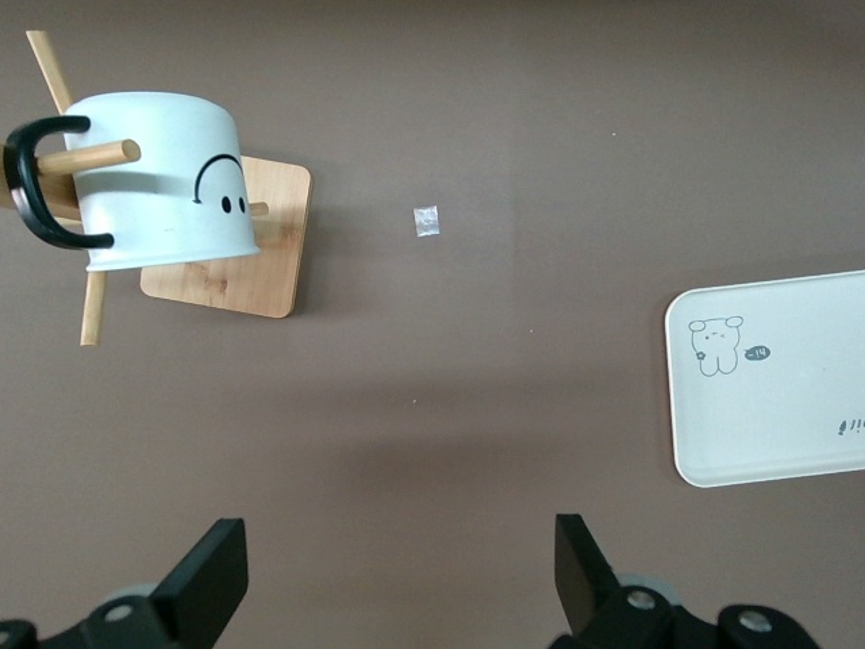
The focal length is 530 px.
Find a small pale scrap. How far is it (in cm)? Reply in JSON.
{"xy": [425, 215], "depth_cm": 55.3}
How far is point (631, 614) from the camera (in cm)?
10.0
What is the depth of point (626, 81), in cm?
54.1
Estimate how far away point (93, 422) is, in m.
0.570
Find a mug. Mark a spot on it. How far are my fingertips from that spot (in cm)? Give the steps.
Where the fingertips would meet: at (403, 528), depth ≈ 16.4 cm
Mug: at (172, 206), depth ≈ 27.2 cm
Forward = object depth - fingertip depth = 27.2 - 16.4 = 10.8 cm
Right of the fingertips ≈ -12.8 cm
Down from the fingertips ≈ -12.7 cm
Total distance = √(forward² + right² + down²) = √(10.8² + (-12.8)² + (-12.7)²) = 21.0 cm
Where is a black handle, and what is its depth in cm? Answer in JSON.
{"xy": [41, 229], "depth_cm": 24.1}
